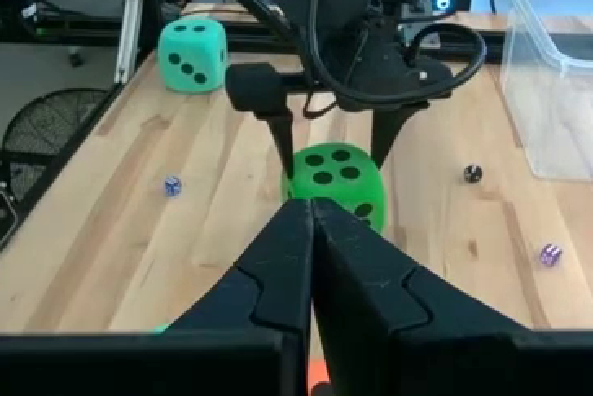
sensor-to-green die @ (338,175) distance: 465 mm
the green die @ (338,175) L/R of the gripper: right
